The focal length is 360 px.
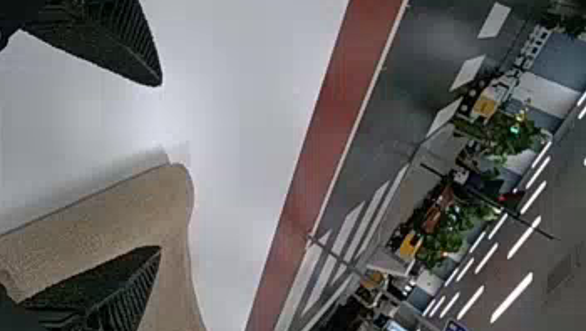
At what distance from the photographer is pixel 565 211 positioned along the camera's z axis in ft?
19.84

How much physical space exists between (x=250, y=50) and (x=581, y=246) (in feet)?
19.52

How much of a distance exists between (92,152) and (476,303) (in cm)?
855.0

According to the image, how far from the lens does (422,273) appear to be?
10221 millimetres

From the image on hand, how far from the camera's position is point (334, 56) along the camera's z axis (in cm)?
227.4

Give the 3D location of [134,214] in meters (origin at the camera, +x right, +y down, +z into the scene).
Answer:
(-0.148, 0.046, 0.342)

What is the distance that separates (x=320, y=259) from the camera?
458.1 centimetres

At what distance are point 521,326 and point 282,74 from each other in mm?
5981

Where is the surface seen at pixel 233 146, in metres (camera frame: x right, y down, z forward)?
(-0.071, -0.023, 0.437)

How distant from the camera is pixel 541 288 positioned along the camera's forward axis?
5.04 metres

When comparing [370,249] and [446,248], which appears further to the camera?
[446,248]

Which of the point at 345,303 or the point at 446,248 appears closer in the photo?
the point at 345,303

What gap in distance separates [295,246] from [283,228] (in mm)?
572

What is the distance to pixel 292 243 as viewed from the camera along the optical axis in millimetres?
3429

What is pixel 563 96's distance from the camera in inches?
445.86

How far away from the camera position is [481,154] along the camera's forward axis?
27.604 ft

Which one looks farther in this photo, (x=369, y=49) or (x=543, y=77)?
(x=543, y=77)

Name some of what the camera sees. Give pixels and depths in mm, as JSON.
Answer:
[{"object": "towel", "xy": [171, 300], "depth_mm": 480}]
